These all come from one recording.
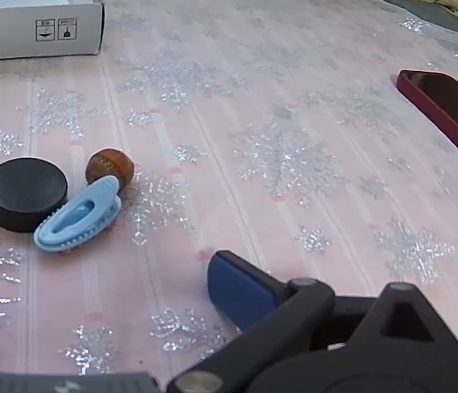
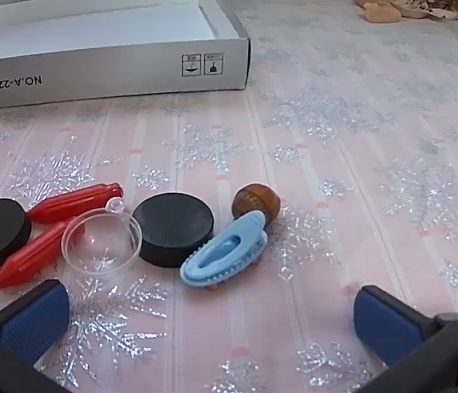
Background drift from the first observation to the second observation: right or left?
right

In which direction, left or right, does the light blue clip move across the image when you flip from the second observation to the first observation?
left

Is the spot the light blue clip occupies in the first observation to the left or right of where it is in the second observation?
left

